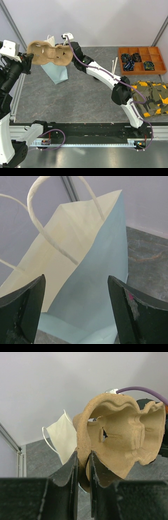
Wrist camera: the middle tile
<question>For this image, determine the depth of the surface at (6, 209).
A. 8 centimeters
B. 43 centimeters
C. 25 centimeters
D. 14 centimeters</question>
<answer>B. 43 centimeters</answer>
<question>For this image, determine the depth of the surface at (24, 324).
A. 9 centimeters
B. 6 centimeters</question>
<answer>A. 9 centimeters</answer>
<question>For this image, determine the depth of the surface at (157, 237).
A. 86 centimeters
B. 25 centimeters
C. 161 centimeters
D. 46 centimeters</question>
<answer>D. 46 centimeters</answer>
